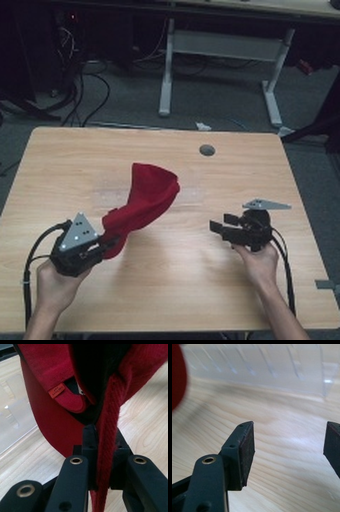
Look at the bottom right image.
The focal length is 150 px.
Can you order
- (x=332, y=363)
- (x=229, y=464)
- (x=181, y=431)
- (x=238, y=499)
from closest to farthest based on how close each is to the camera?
(x=229, y=464)
(x=238, y=499)
(x=332, y=363)
(x=181, y=431)

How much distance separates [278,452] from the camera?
0.170 m

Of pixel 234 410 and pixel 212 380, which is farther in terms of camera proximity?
pixel 212 380

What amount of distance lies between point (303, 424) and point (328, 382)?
0.071 m

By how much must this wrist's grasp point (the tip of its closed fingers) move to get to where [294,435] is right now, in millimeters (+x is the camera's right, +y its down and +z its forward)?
(20, 2, 63)

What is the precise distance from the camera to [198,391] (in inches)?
12.31

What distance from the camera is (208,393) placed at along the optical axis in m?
0.296

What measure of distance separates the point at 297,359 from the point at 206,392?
195 mm

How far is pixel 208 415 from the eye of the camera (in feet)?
0.849

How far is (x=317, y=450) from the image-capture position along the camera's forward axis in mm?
152

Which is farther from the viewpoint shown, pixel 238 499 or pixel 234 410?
pixel 234 410

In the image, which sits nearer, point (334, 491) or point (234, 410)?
point (334, 491)

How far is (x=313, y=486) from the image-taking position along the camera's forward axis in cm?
13.6

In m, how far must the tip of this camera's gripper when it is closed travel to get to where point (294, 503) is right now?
0.068

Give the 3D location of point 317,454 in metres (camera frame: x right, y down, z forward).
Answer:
(0.063, 0.028, 0.150)

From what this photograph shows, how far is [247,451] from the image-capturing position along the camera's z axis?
0.090 metres

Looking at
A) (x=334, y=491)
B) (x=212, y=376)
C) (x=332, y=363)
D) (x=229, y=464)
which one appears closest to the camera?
(x=229, y=464)

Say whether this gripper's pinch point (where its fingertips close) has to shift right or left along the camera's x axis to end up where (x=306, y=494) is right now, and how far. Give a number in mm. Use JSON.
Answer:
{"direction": "right", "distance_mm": 21}

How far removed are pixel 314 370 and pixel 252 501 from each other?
15.2 centimetres

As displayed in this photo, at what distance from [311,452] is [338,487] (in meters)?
0.042

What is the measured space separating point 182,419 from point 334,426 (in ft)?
0.840

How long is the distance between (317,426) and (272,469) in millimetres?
70

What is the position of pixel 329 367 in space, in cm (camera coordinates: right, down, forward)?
(10.6, -8.8, 20.8)

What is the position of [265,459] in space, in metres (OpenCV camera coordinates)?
(0.011, 0.036, 0.172)

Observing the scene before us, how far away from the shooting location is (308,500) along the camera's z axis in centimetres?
13.1

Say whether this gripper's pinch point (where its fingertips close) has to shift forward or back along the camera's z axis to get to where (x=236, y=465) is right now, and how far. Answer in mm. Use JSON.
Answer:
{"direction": "back", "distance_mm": 33}

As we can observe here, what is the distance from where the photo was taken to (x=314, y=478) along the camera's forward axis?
13.9 cm
